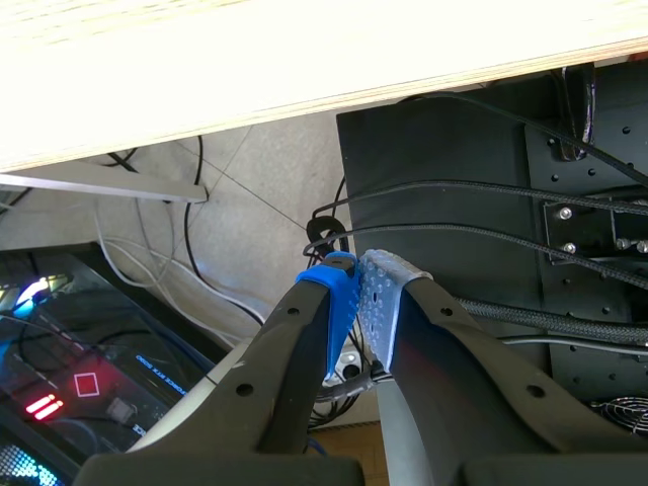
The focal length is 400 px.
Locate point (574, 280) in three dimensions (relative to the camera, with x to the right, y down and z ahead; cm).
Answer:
(21.8, 2.6, 34.7)

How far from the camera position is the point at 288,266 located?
0.893 metres

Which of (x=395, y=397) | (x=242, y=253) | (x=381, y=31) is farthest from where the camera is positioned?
(x=242, y=253)

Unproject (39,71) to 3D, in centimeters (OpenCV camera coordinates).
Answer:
(-10.5, -6.6, 14.4)

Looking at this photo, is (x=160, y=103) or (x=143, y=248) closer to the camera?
(x=160, y=103)

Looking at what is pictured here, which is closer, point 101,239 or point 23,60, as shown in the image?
point 23,60

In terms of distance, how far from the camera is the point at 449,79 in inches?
5.33

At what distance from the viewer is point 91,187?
1.654 ft

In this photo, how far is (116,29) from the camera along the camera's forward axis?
140 millimetres

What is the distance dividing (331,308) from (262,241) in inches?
31.68

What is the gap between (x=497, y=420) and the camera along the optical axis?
0.217ft

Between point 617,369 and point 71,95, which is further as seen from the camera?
point 617,369

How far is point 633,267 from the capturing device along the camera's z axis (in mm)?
331

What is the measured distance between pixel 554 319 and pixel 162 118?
1.034ft

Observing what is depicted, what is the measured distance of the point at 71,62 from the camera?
143 mm

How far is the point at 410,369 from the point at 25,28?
0.176 metres

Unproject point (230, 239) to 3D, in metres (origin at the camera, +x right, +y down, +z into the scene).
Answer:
(-0.218, -0.027, 0.902)

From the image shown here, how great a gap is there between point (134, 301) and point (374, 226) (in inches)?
25.47

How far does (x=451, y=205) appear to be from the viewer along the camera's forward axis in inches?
14.11

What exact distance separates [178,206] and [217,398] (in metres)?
0.911

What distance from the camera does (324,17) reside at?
0.132m

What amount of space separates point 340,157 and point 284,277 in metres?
0.293

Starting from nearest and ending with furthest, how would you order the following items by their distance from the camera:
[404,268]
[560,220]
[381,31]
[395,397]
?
[404,268], [381,31], [560,220], [395,397]
